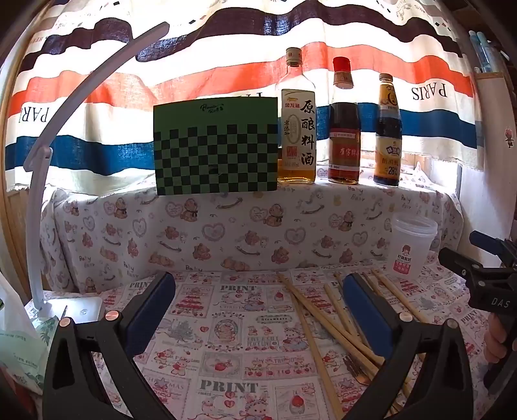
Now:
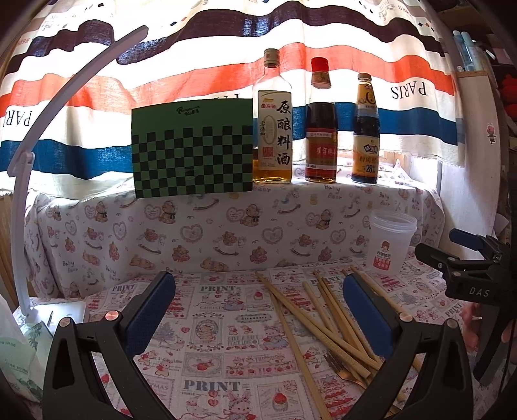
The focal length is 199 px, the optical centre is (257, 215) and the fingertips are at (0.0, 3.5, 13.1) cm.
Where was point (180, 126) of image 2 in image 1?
[204, 124]
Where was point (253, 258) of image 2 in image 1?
[274, 259]
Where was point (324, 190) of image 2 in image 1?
[347, 191]
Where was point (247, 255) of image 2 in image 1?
[269, 255]
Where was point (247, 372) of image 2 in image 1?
[266, 373]
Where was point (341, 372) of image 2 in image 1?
[358, 376]
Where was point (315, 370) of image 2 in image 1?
[334, 374]
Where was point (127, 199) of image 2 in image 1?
[148, 196]
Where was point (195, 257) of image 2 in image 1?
[215, 256]
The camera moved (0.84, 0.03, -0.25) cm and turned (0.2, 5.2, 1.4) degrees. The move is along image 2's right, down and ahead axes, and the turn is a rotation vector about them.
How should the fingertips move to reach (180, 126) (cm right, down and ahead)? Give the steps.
Match in image 1: (204, 124)
Lens distortion: too large to triangulate
Estimated depth ≈ 23.0 cm
Right of the camera ≈ -10.1 cm
Down from the camera ≈ -11.8 cm
From the fingertips = (right, down, depth) - fingertips = (-10.1, -11.8, 23.0) - (0.0, 3.5, 13.1) = (-10.1, -15.3, 9.9) cm
Between the fingers? no
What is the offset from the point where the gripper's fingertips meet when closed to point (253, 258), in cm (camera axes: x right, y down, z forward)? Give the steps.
Match in image 1: (274, 259)
Lens distortion: small
Corrected for the turn = (274, 259) rotated by (-0.2, -5.2, -1.4) degrees = (257, 259)
Disparity in x = 257 - 253 = 4 px, too small to triangulate
Estimated depth ≈ 33.8 cm
Right of the camera ≈ -0.7 cm
Down from the camera ≈ 7.5 cm
From the fingertips = (right, down, depth) - fingertips = (-0.7, 7.5, 33.8) - (0.0, 3.5, 13.1) = (-0.7, 4.0, 20.7) cm
Between the fingers? no
